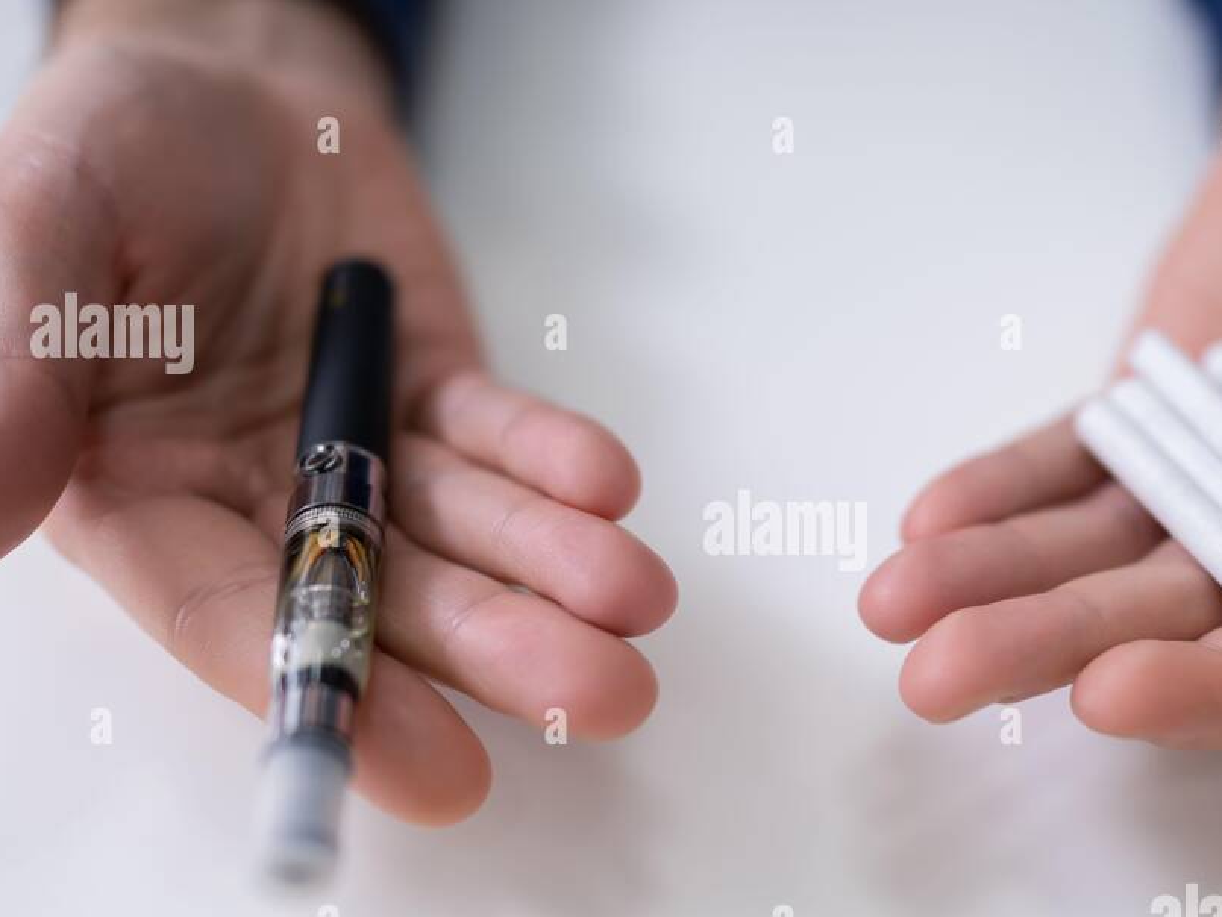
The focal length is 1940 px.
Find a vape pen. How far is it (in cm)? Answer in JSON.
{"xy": [331, 573], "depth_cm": 28.7}
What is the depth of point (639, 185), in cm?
40.9
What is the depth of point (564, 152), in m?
0.418
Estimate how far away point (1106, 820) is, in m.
0.307
